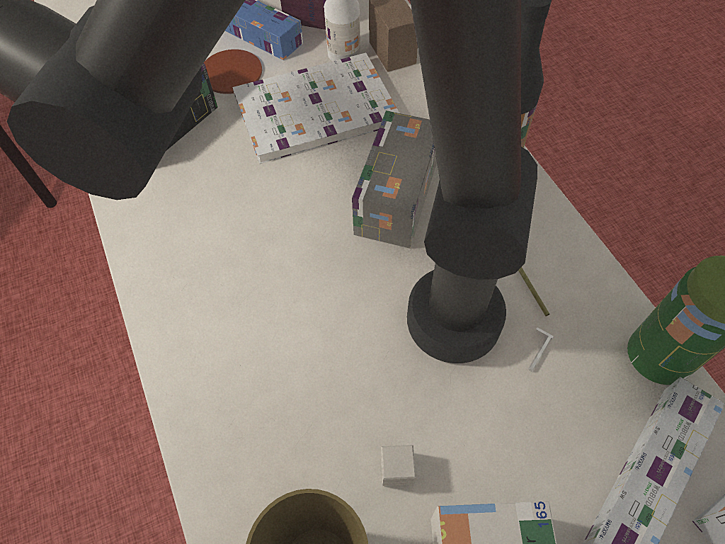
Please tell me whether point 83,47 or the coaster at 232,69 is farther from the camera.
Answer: The coaster at 232,69
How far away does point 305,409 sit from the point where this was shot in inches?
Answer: 23.0 in
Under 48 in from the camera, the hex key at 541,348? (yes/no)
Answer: Yes
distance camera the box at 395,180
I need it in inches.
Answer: 25.2 in
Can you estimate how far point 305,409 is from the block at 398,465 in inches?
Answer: 4.4 in
